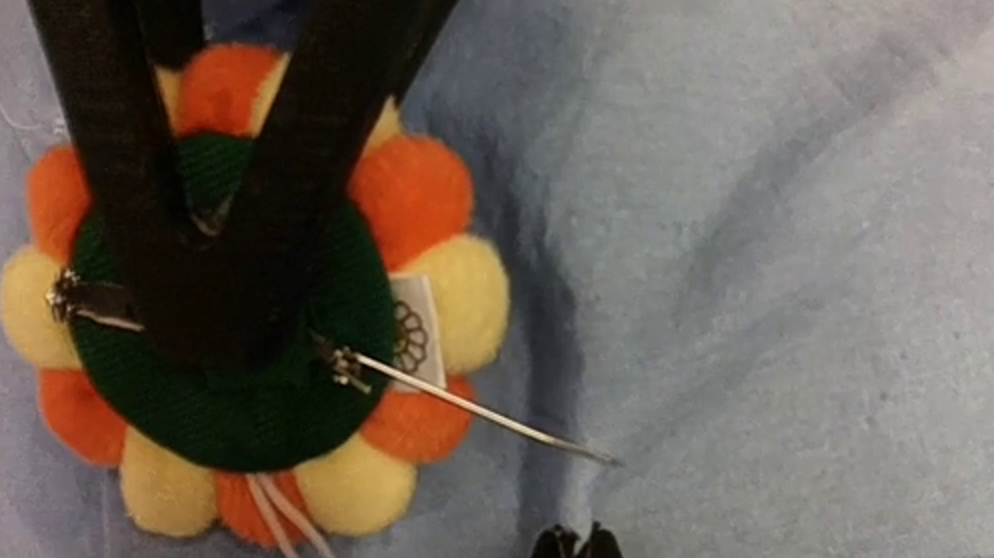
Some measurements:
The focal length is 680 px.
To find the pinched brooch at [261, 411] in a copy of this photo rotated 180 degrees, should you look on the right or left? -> Right
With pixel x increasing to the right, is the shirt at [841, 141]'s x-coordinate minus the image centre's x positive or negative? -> Positive
